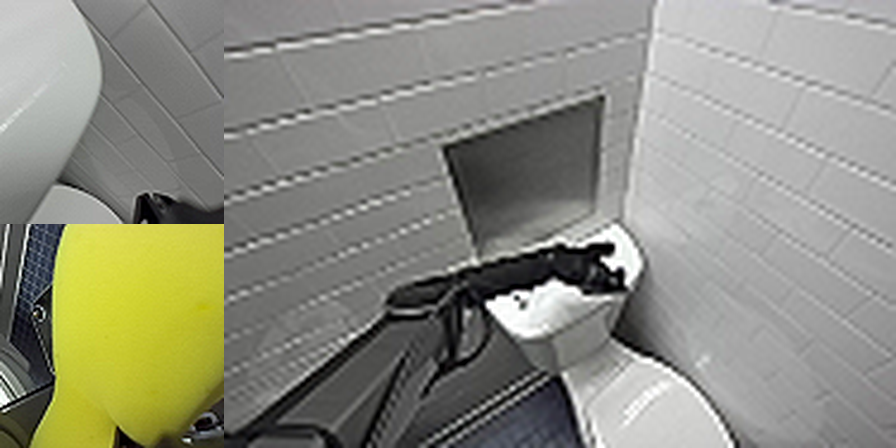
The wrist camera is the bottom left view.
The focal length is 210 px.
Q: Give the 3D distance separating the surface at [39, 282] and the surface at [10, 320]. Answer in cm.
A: 31.8 centimetres
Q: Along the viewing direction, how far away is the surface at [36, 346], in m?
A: 1.172 metres
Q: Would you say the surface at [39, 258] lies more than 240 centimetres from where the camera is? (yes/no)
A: no
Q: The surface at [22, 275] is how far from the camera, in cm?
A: 109.1 centimetres
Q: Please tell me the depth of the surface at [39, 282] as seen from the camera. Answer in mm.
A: 1048 millimetres
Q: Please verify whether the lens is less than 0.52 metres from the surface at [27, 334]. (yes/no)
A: no
